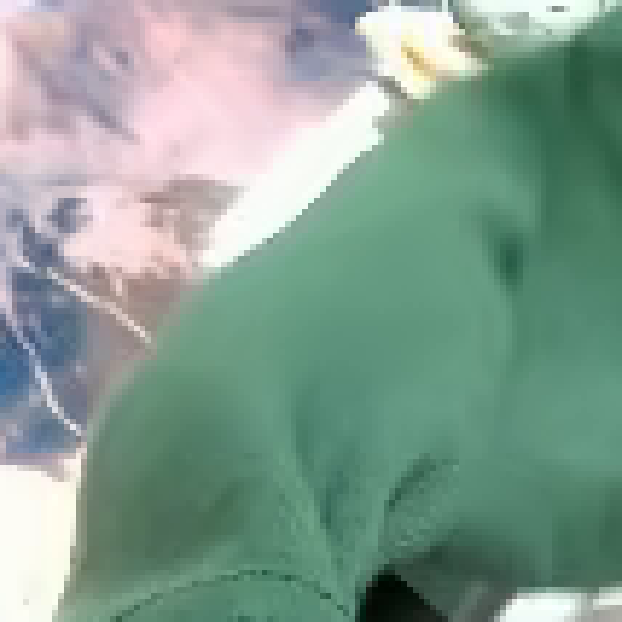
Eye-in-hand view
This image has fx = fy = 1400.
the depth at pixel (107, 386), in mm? 779 mm
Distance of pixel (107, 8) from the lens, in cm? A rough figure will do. 97 cm
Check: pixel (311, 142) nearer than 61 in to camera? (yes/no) Yes
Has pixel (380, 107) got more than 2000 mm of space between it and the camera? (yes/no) No
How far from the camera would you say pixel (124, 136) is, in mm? 904 mm
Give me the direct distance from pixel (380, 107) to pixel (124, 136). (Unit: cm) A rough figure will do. 21 cm
